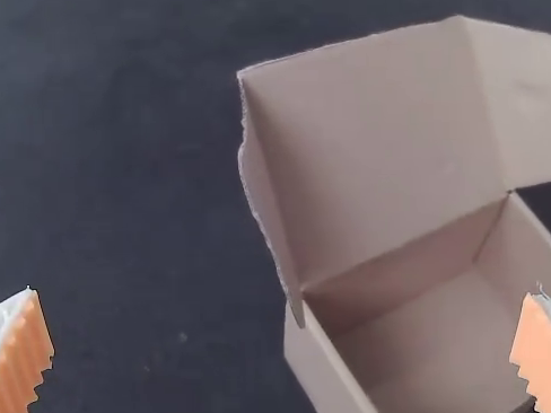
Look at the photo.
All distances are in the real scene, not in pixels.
Straight-line distance, pixel (506, 120) to pixel (107, 264): 31.1 centimeters.
Straight-line distance, pixel (224, 225) to pixel (219, 358): 11.7 centimeters.
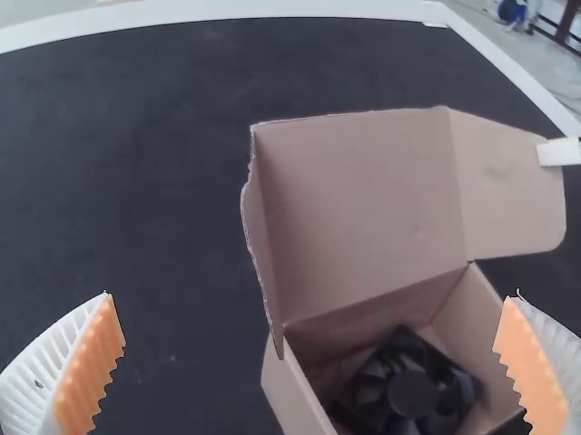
Straight-line distance, pixel (403, 236) to pixel (318, 255): 6.9 centimeters.
Straight-line distance, pixel (531, 41) to pixel (552, 80): 76.1 centimeters.
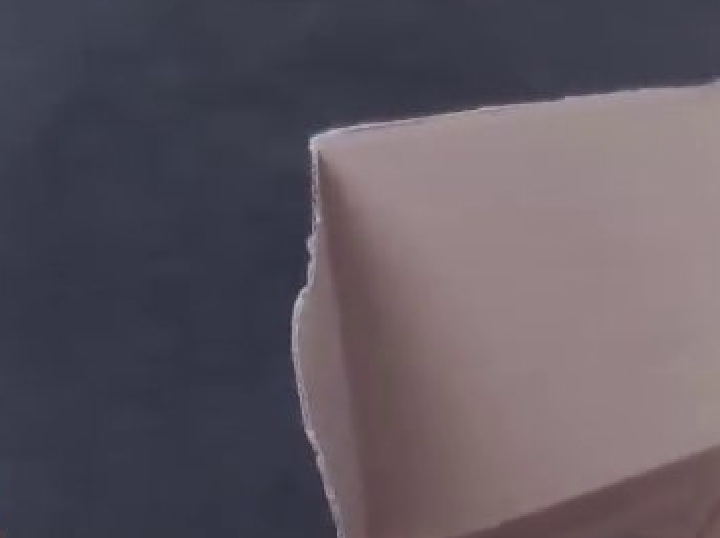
Straight-line distance, pixel (90, 184) to pixel (247, 37): 16.5 centimeters.
Straight-line distance, pixel (600, 455) to pixel (649, 353): 3.8 centimeters.
